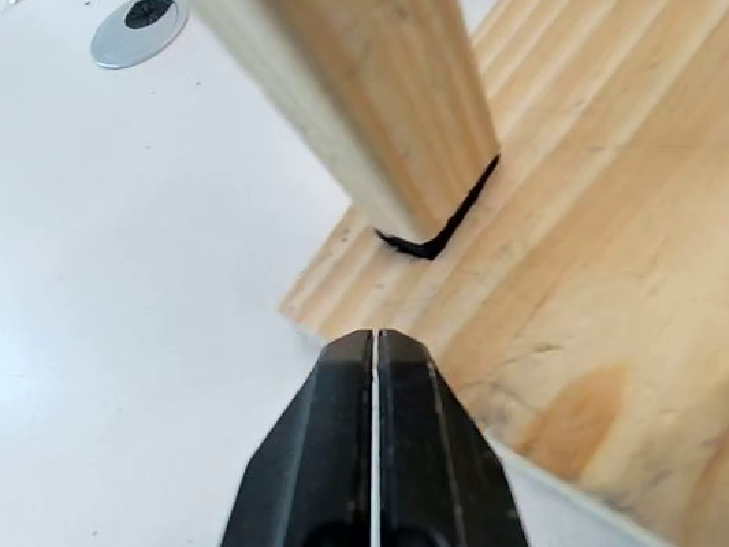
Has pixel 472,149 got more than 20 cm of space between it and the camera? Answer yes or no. No
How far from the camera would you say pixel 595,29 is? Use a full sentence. Seen from the camera, pixel 595,29 lies at a depth of 14.0 cm.
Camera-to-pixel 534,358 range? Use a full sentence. From the viewpoint of this photo, pixel 534,358 is 10.1 cm away.
